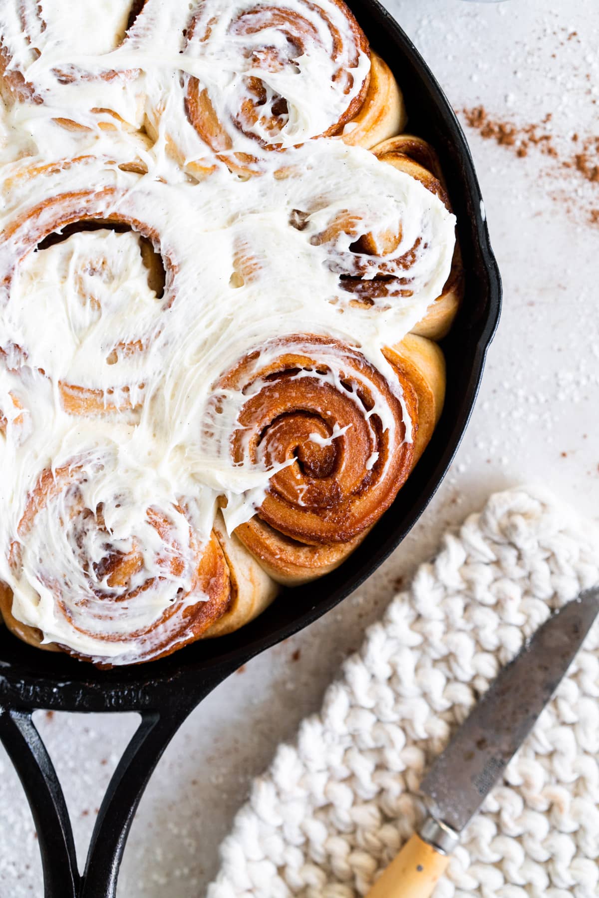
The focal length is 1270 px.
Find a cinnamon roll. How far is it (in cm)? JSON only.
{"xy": [324, 444], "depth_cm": 44.1}
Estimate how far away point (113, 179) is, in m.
0.439
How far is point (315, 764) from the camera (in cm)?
52.9
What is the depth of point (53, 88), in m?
0.437
